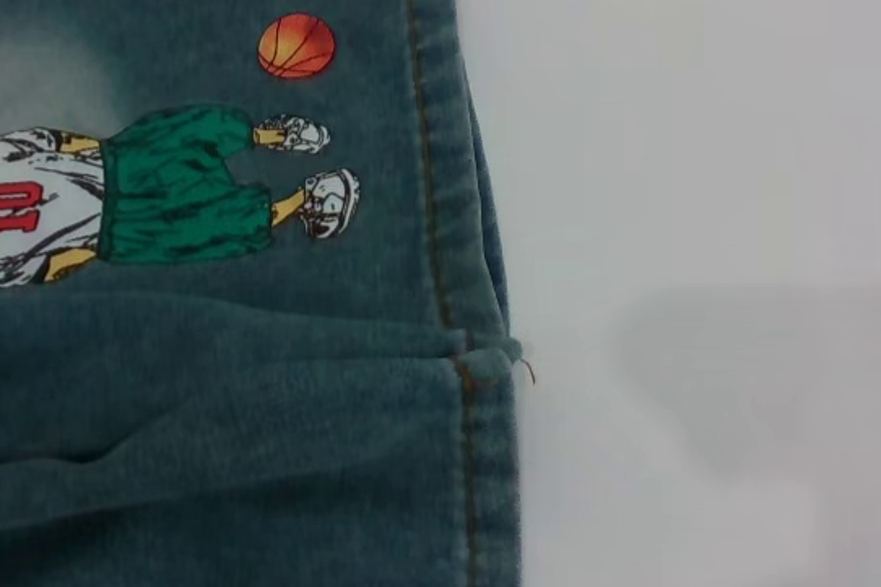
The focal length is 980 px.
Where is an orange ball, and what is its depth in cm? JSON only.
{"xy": [298, 43], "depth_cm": 33.9}
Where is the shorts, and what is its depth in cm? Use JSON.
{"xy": [251, 441], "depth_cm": 26.8}
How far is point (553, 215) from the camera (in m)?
0.30
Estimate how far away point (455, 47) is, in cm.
32.8
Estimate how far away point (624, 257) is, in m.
0.30
